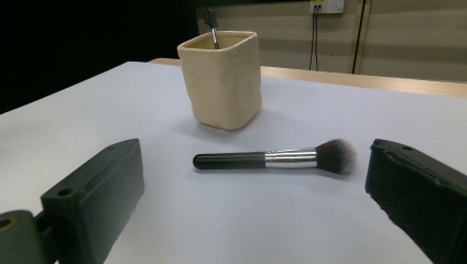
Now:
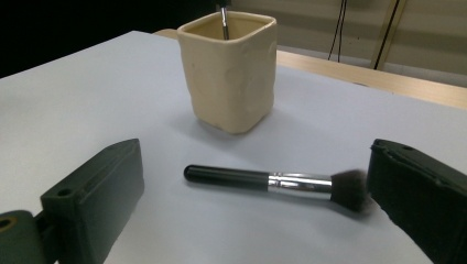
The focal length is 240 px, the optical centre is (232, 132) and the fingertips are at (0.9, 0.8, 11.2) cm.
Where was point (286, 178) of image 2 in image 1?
[279, 154]
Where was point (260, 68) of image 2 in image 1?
[248, 71]
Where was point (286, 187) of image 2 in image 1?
[280, 161]
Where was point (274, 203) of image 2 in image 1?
[272, 176]
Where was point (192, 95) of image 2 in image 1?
[192, 100]
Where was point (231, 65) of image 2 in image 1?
[225, 69]
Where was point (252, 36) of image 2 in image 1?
[239, 45]
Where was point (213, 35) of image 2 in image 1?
[207, 47]
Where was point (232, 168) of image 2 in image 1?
[234, 152]
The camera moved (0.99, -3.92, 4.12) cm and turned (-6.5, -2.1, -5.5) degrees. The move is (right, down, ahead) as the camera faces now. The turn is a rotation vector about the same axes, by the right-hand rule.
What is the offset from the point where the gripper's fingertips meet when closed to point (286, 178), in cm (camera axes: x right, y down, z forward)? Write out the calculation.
In image 1: (279, 154)
Lens distortion: small
Without the rotation = (279, 154) rotated by (6.5, 2.1, 5.5) degrees = (287, 132)
Shift in y = 132 - 178 = -46 px
Pixels from centre = 132 - 132 = 0 px
Depth = (focal length * move down - pixels from centre * move ahead) / shift = (240 * (-3.92) - 0 * 4.12) / (-46) = (-940.8 - 0) / (-46) = -940.8 / (-46) = 20.5 cm
Right of the camera = (x - centre x) * depth / focal length = (286 - 232) * 20.5 / 240 = 4.6 cm
Down from the camera = (y - centre y) * depth / focal length = (178 - 132) * 20.5 / 240 = 3.9 cm
From the fingertips = (right, down, depth) - fingertips = (4.6, 3.9, 20.5) - (0.9, 0.8, 11.2) = (3.7, 3.1, 9.3) cm
Between the fingers? no
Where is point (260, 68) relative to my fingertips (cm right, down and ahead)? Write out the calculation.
In image 1: (248, 71)
Lens distortion: small
Without the rotation = (248, 71) rotated by (6.5, 2.1, 5.5) degrees = (265, 43)
Shift in y = 43 - 68 = -25 px
Pixels from centre = 43 - 132 = -89 px
Depth = (focal length * move down - pixels from centre * move ahead) / shift = (240 * (-3.92) - (-89) * 4.12) / (-25) = (-940.8 - (-366.68)) / (-25) = -574.12 / (-25) = 23.0 cm
Right of the camera = (x - centre x) * depth / focal length = (260 - 232) * 23.0 / 240 = 2.7 cm
Down from the camera = (y - centre y) * depth / focal length = (68 - 132) * 23.0 / 240 = -6.1 cm
From the fingertips = (right, down, depth) - fingertips = (2.7, -6.1, 23.0) - (0.9, 0.8, 11.2) = (1.8, -6.9, 11.8) cm
Between the fingers? no
